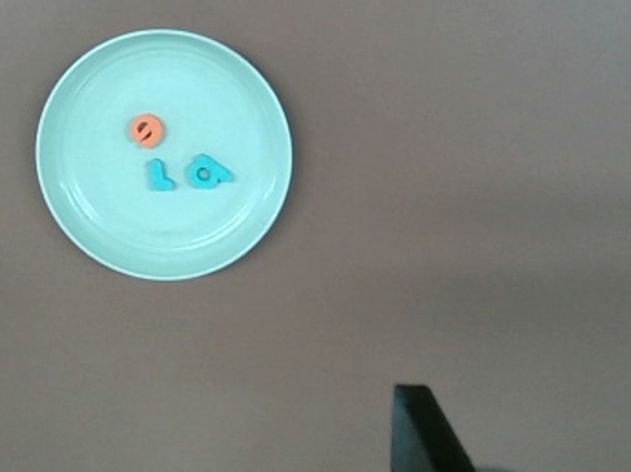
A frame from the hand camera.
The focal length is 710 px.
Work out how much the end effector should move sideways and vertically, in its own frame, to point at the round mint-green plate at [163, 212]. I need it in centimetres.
left 4.6, down 4.3

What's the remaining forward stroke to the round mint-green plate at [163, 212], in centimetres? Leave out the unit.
40.6

